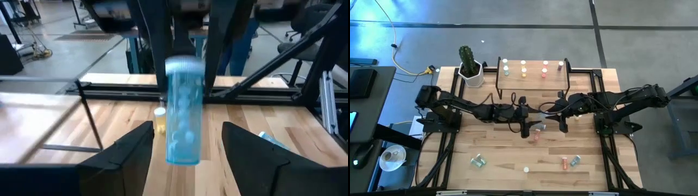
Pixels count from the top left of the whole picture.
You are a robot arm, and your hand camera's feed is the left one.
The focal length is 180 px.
Operator: Give the distance from the end effector fingertips to the pale blue medicine bottle at 183,111.
Robot: 0.015 m
